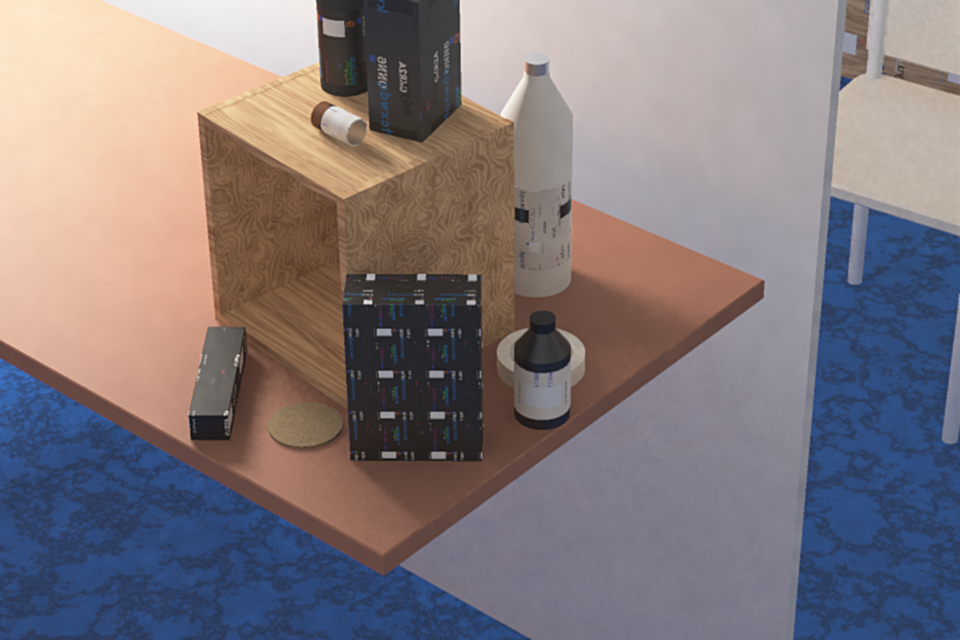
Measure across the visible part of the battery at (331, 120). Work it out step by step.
Physical size ≈ 6.7 cm
Endpoints: (313, 111), (364, 136)
Size in the image = √((364 - 313)² + (136 - 111)²) = 57 px
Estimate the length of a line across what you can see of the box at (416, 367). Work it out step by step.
Physical size ≈ 15.1 cm
Endpoints: (345, 367), (482, 367)
Size in the image = 482 - 345 = 137 px
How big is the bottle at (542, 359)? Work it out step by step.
Physical size ≈ 14.2 cm
Endpoints: (542, 310), (542, 429)
Size in the image = 429 - 310 = 119 px
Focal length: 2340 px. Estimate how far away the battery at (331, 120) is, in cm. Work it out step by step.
Distance = focal length × physical size / size in the image = 2340 × 6.7 / 57 = 275.1 cm
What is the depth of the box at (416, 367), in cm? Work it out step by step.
Distance = focal length × physical size / size in the image = 2340 × 15.1 / 137 = 257.9 cm
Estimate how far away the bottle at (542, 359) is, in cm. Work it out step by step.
Distance = focal length × physical size / size in the image = 2340 × 14.2 / 119 = 279.2 cm
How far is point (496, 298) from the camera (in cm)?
281.4
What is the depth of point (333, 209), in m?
2.94
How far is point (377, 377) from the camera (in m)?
2.59
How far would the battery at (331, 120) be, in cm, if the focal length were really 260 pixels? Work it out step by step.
Distance = focal length × physical size / size in the image = 260 × 6.7 / 57 = 30.6 cm
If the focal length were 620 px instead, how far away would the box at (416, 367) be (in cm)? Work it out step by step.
Distance = focal length × physical size / size in the image = 620 × 15.1 / 137 = 68.3 cm
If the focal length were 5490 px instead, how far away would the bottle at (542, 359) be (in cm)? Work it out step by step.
Distance = focal length × physical size / size in the image = 5490 × 14.2 / 119 = 655.1 cm
